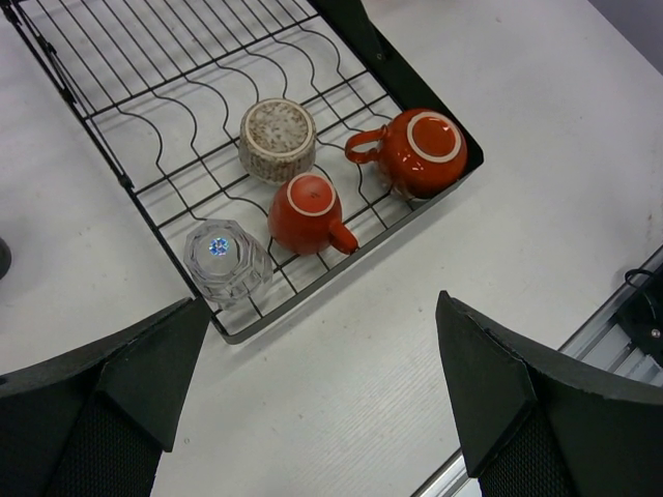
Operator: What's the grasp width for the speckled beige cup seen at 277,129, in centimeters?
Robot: My estimate is 6.2 centimeters.
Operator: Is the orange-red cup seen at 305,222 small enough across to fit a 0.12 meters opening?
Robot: Yes.
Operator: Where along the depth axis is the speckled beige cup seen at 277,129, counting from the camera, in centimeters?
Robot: The depth is 34.9 centimeters.
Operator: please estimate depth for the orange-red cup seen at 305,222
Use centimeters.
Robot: Around 31.3 centimeters.
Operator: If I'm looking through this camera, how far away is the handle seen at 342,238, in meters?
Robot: Its depth is about 0.331 meters.
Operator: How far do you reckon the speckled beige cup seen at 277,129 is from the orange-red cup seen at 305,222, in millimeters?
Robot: Somewhere around 94 millimeters.
